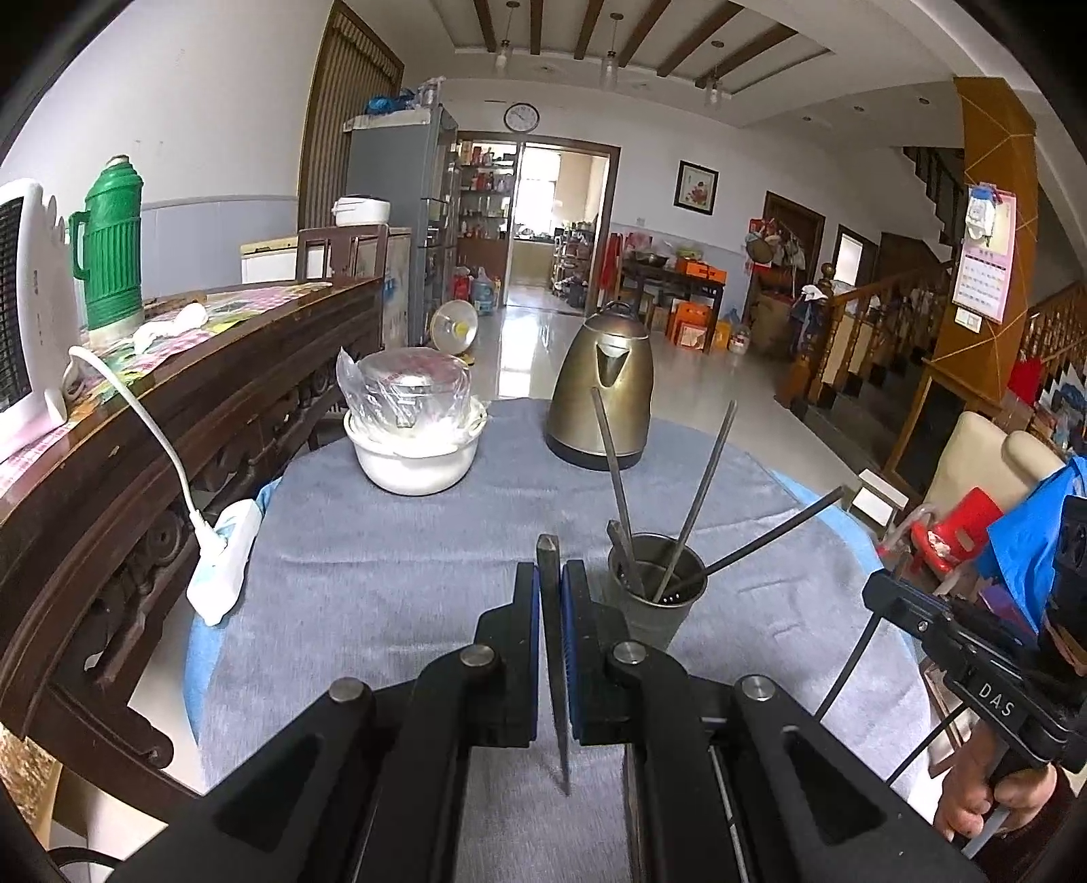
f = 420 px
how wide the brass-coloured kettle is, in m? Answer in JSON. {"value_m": 0.137}
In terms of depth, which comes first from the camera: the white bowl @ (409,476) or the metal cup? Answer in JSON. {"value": "metal cup"}
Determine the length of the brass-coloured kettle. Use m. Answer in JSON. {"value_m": 0.247}
